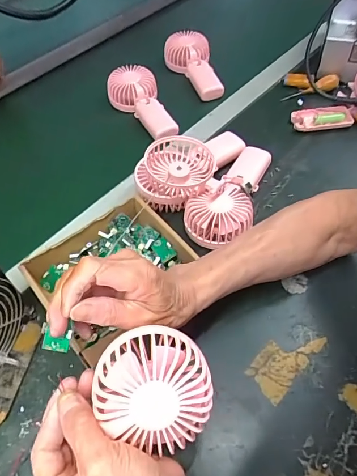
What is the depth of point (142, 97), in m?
0.640
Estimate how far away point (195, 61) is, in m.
0.698
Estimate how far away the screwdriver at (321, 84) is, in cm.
67.1
